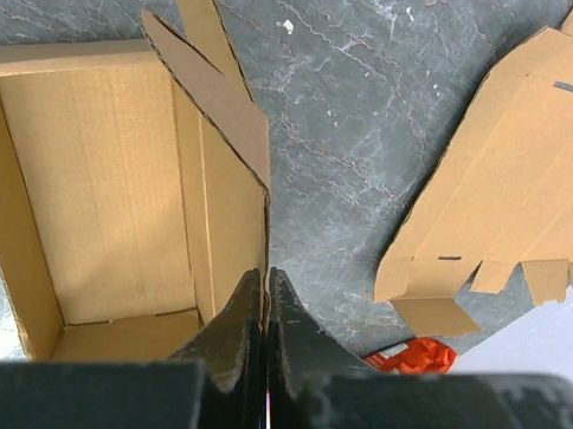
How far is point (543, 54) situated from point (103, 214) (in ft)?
1.007

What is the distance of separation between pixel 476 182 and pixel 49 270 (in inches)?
13.05

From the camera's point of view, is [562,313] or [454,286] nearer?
[454,286]

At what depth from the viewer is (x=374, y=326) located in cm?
48.7

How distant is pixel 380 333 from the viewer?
49.9 cm

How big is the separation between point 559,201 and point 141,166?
0.391 m

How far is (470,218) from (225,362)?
38.7cm

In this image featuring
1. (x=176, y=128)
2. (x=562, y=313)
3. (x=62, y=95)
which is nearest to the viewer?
(x=62, y=95)

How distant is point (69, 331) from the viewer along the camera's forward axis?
293 mm

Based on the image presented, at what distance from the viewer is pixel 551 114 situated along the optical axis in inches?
14.66

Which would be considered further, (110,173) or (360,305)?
(360,305)

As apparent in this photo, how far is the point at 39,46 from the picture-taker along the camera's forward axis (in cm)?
21.2

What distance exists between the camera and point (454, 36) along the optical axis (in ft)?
0.983

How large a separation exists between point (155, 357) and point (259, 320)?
0.657ft

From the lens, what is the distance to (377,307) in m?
0.466

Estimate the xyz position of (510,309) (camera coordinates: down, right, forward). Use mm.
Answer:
(115, 272, 568)

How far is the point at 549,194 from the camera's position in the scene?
43.9 centimetres

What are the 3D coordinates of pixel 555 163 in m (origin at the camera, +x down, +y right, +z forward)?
(-0.044, 0.235, 0.412)

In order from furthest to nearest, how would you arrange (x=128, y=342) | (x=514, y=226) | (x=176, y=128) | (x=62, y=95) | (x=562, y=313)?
(x=562, y=313) > (x=514, y=226) > (x=128, y=342) > (x=176, y=128) > (x=62, y=95)

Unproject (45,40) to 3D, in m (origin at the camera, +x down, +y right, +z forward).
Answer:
(-0.085, -0.117, 0.222)

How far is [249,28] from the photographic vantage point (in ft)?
0.828

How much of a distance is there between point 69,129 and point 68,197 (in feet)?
0.136
